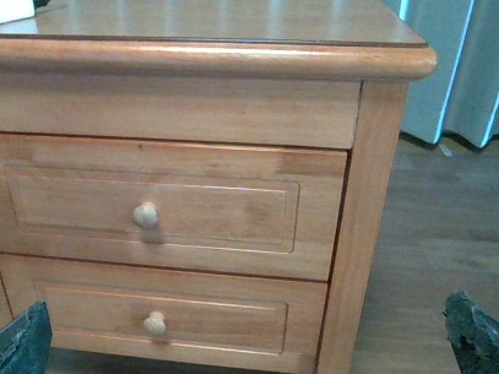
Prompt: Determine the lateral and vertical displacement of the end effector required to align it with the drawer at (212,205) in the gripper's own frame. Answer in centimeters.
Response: Right by 0.1 centimeters, down by 16.8 centimeters.

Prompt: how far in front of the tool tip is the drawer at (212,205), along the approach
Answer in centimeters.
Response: 33.4 centimeters.

